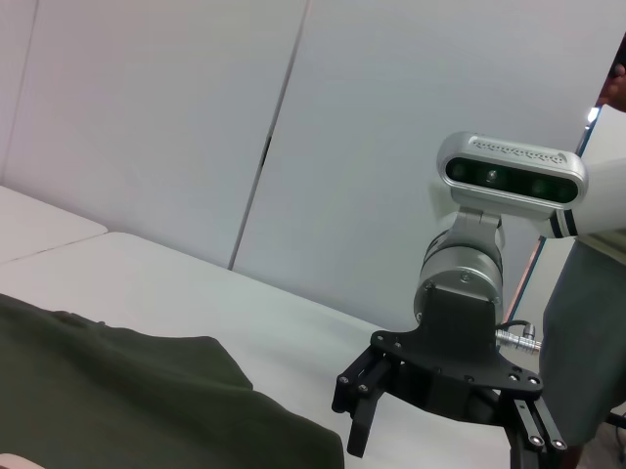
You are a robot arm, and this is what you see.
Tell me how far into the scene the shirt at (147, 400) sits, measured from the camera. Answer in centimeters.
about 46.6 cm
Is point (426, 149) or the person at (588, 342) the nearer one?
point (426, 149)
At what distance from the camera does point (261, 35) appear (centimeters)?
about 79.8 cm
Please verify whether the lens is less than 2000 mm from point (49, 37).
yes
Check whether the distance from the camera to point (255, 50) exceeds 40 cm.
yes
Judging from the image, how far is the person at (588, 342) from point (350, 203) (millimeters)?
about 551 mm
